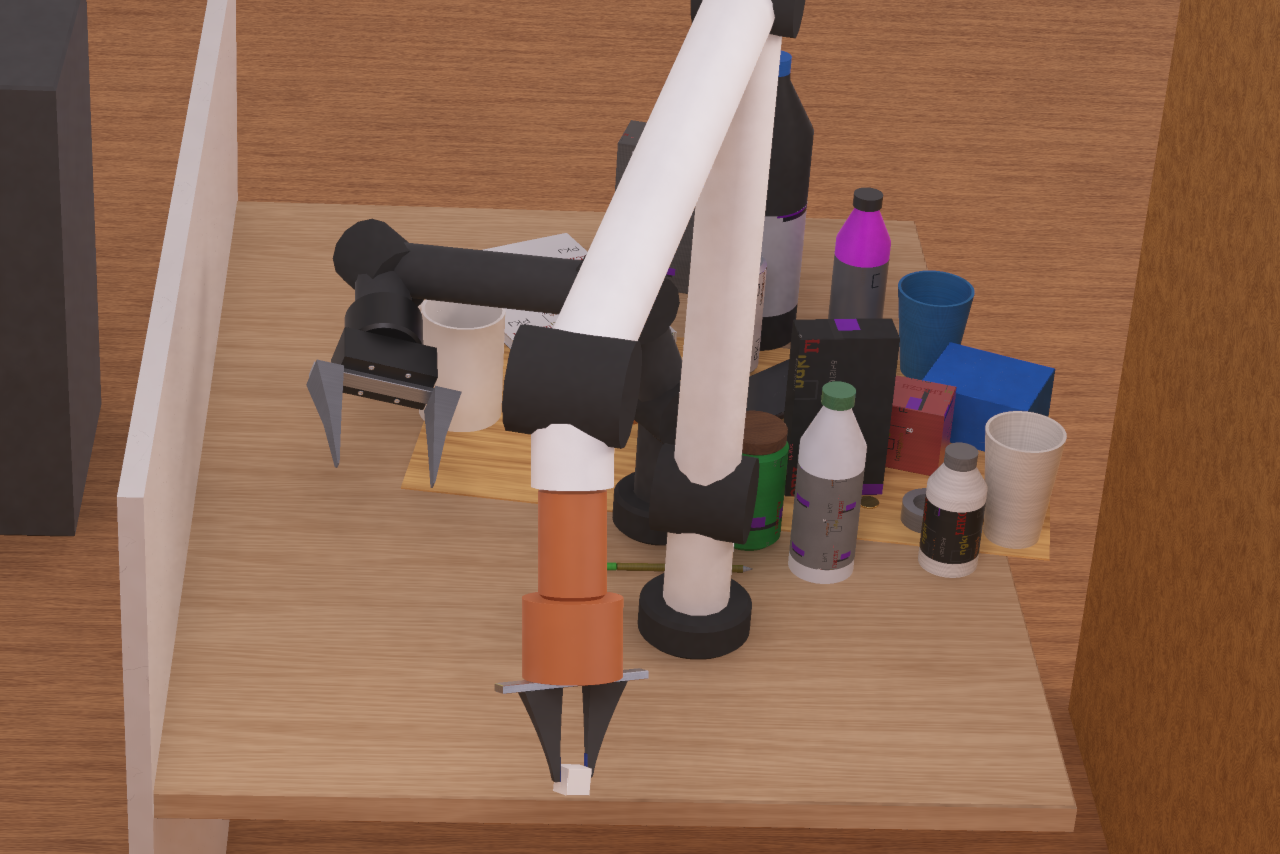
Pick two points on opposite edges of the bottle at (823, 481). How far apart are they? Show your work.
Physical size ~ 6.0 cm
Endpoints: (796, 479), (862, 486)
Size in pixels = sqrt((862 - 796)**2 + (486 - 479)**2) = 66 px
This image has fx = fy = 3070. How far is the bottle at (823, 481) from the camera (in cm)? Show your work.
Distance from the camera = focal length * physical size / size in pixels = 3070 * 6.0 / 66 = 279.1 cm
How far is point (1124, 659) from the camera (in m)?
3.524
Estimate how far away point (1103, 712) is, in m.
3.624
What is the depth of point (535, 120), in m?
5.209
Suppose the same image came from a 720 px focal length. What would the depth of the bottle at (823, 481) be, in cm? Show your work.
Distance from the camera = focal length * physical size / size in pixels = 720 * 6.0 / 66 = 65.5 cm
